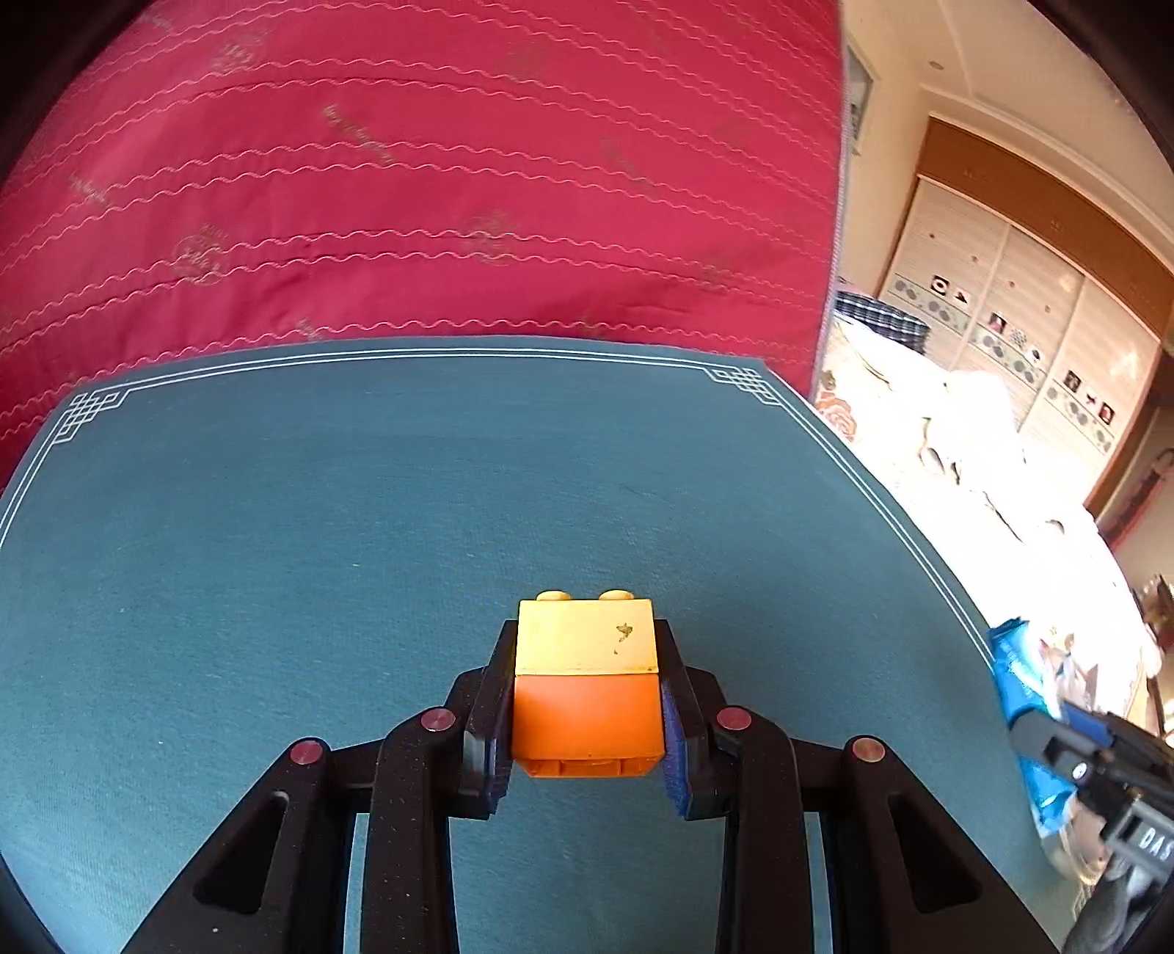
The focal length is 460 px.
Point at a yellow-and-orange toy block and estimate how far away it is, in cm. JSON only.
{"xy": [585, 667], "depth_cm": 9.6}
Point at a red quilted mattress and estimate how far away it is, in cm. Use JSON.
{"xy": [650, 190], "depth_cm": 44.6}
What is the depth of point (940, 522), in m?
0.781
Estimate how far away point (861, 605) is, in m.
0.252
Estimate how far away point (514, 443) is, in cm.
27.6
